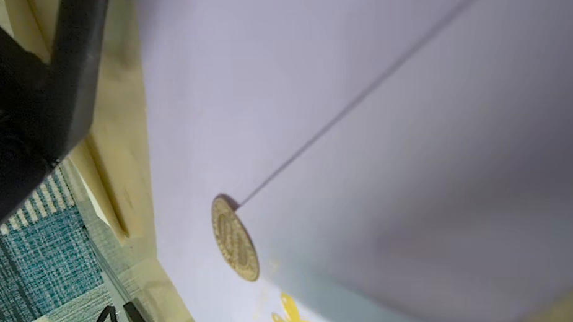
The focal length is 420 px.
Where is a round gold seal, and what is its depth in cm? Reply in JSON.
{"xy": [233, 238], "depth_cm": 12.9}
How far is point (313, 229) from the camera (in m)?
0.089
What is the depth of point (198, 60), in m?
0.098
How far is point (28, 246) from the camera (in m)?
0.633
